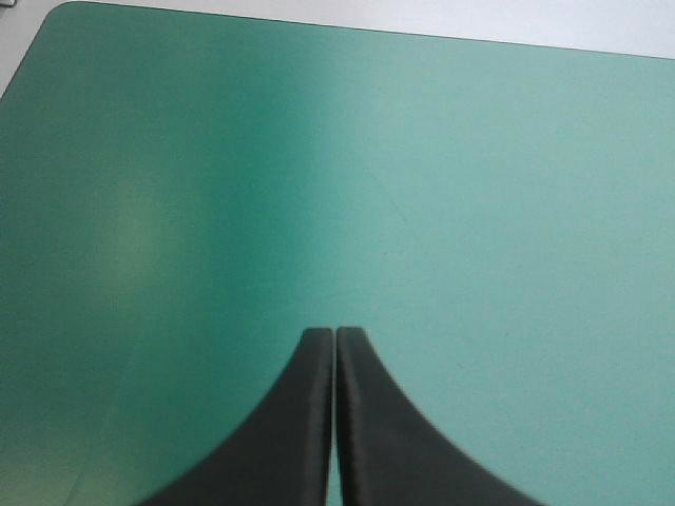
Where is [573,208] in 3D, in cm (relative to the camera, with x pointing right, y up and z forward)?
(22.7, 1.8, 49.8)

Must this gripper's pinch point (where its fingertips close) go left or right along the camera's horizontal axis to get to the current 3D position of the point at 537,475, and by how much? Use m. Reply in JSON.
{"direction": "right", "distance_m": 0.144}

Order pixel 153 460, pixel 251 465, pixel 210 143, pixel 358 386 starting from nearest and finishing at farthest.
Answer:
pixel 251 465 → pixel 358 386 → pixel 153 460 → pixel 210 143

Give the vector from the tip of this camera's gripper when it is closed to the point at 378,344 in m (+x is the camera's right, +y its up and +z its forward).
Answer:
(0.034, -0.063, 0.298)

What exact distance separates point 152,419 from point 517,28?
56.5cm

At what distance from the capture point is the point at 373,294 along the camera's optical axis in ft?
1.440

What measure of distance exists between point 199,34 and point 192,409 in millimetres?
405

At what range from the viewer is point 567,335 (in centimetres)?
43.2

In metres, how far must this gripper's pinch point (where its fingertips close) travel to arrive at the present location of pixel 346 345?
0.017

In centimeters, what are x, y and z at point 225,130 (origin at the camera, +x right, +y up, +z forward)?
(-10.7, 9.6, 51.7)

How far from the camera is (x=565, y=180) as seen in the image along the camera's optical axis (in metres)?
0.514

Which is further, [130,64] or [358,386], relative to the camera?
[130,64]

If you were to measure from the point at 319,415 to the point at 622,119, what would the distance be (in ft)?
1.932

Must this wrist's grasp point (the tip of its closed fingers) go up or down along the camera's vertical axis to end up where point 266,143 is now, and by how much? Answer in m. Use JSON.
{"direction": "up", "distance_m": 0.113}

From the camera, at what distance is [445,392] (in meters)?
0.402

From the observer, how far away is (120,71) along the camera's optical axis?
0.547 meters

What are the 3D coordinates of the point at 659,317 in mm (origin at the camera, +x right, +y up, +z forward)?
(276, -77, 446)

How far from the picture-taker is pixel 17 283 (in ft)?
1.383

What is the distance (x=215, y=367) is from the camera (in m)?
0.399

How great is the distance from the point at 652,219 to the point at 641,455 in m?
0.219

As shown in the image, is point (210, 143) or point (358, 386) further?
point (210, 143)

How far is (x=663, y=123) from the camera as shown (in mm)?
562

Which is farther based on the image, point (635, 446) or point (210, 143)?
point (210, 143)

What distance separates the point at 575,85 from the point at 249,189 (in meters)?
0.379

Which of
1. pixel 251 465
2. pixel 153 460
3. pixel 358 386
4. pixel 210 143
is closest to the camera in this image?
pixel 251 465

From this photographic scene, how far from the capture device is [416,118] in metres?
0.542

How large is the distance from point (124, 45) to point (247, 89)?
0.145m
